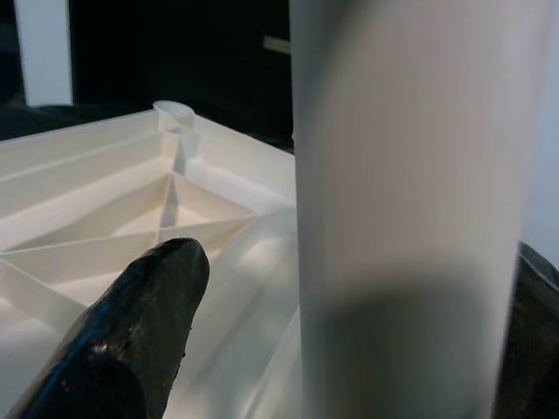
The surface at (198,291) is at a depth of 93 millimeters.
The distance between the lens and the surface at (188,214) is 276 millimeters.
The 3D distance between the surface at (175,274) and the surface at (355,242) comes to 43 millimeters.
